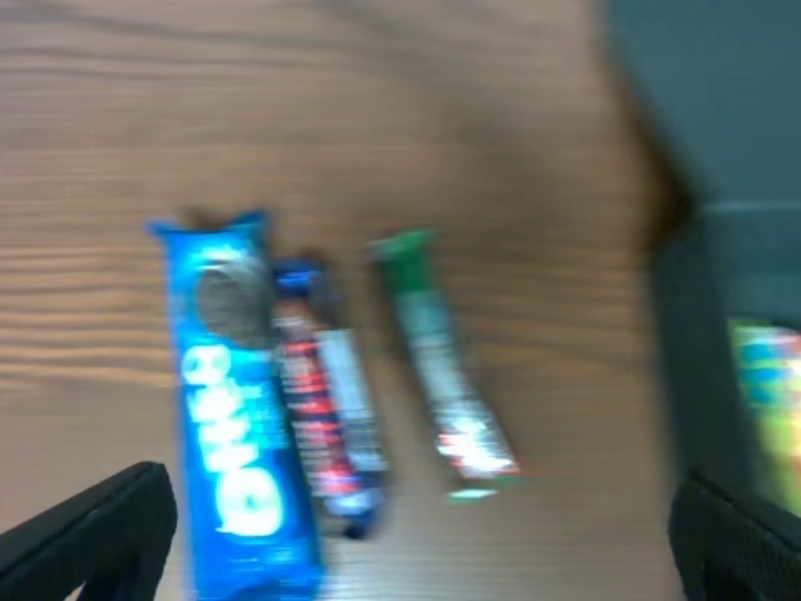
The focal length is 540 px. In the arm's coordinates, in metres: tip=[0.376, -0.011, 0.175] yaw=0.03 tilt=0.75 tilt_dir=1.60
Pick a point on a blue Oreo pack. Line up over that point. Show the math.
Blue Oreo pack: pixel (256, 550)
Going straight down, the gripper lands at: (412, 474)
Error right in the image ≈ -0.067 m
Error up in the image ≈ -0.031 m
Image right, in the arm's axes = (cos(yaw), sin(yaw)) = (cos(0.03), sin(0.03)) = (1.000, 0.030)
Image up, in the arm's axes = (-sin(yaw), cos(yaw)) = (-0.030, 1.000)
Move = error right * image right + error up * image up = -0.067 * (1.000, 0.030) + (-0.031) * (-0.030, 1.000) = (-0.066, -0.033) m
Target = tip + move = (0.376, -0.011) + (-0.066, -0.033) = (0.310, -0.044) m
Length of the move = sqrt((-0.066)^2 + (-0.033)^2) = 0.074 m
Lined up before the move (within 0.02 m)? 0.074 >= 0.02, so no
